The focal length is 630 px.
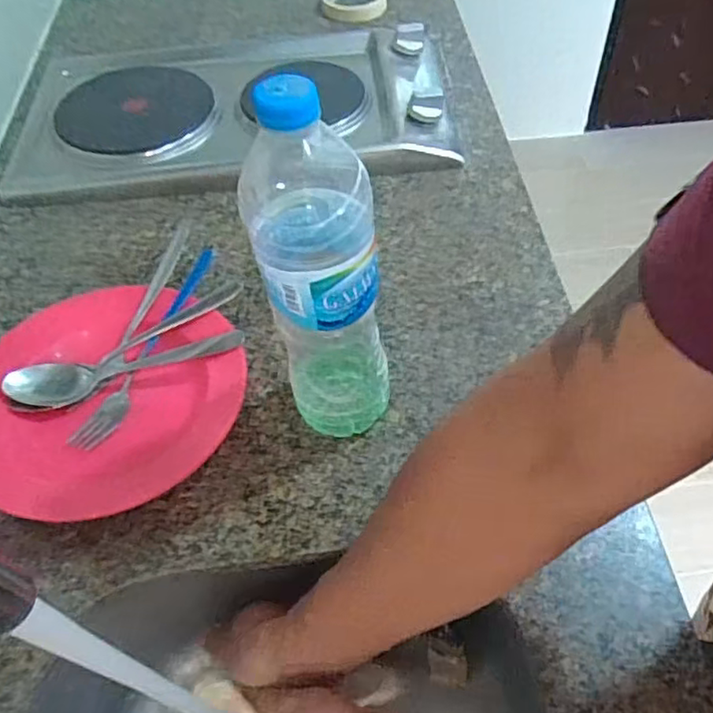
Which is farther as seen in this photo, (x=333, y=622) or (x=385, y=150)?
(x=385, y=150)

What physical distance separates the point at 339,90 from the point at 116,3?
1.366ft

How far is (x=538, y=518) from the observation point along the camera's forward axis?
31.4 cm

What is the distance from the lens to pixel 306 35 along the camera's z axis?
2.829ft

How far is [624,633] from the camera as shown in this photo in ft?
1.295

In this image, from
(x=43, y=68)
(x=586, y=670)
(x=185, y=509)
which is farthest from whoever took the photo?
(x=43, y=68)

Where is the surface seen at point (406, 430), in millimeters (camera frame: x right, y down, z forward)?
(42, 60, 505)

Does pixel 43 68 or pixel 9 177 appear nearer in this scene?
pixel 9 177

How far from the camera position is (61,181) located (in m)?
0.706

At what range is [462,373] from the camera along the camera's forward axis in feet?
1.748

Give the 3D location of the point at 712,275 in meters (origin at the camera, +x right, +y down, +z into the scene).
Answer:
(0.126, -0.029, 0.214)

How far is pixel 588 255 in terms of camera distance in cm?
167.8

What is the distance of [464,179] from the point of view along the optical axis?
27.54 inches

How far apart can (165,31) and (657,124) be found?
5.767 feet

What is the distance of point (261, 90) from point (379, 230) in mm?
344

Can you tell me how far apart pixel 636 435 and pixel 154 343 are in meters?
0.409

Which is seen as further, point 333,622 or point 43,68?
point 43,68

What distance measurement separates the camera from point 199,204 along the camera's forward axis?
0.689 meters

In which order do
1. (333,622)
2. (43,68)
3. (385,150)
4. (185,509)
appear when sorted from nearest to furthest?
(333,622) → (185,509) → (385,150) → (43,68)

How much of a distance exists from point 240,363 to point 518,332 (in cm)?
24.5

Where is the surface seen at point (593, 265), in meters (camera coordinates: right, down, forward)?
(0.640, -0.244, 1.655)

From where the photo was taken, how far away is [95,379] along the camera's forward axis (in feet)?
1.746

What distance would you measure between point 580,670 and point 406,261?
39.2 centimetres
